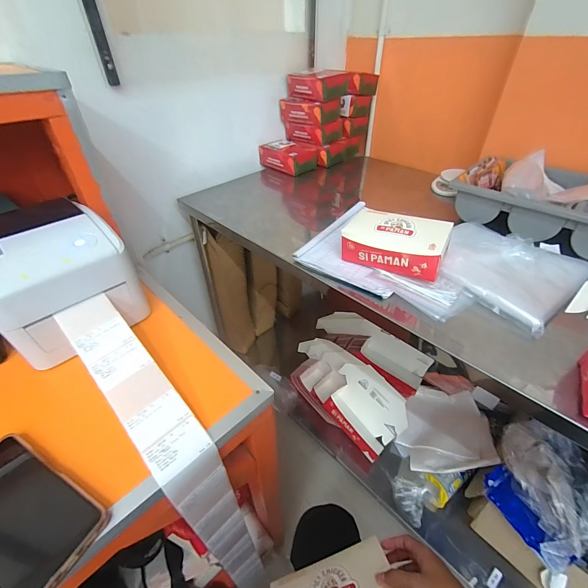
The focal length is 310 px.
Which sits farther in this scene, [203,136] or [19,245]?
[203,136]

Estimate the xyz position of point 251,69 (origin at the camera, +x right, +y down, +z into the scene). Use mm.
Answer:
(-129, -689, 937)

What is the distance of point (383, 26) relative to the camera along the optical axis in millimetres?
1025

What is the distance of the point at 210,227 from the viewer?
3.002 ft

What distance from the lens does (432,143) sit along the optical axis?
1078mm

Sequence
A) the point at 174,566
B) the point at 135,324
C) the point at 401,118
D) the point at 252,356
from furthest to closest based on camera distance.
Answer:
the point at 252,356 → the point at 401,118 → the point at 174,566 → the point at 135,324

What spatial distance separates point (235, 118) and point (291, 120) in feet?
0.637

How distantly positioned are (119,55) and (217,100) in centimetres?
27.7

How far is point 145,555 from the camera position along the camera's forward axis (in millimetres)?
724

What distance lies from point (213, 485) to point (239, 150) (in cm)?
95.3

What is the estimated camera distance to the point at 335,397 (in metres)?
1.203

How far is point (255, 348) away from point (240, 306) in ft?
1.061

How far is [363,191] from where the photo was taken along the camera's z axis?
1.342 meters

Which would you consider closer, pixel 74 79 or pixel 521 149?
pixel 74 79

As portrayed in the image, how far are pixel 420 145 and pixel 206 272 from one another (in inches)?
35.26

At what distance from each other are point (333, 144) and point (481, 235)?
0.606m

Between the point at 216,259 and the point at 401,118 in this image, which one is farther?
the point at 401,118

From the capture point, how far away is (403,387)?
1.056m

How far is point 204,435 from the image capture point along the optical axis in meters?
0.344

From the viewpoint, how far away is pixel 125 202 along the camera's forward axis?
842 mm

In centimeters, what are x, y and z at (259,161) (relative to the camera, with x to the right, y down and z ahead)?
(-12.1, -46.4, 107.1)

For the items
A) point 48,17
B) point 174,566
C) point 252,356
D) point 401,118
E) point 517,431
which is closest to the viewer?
point 48,17

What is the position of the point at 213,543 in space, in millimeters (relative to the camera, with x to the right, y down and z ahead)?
(-121, 378, 463)
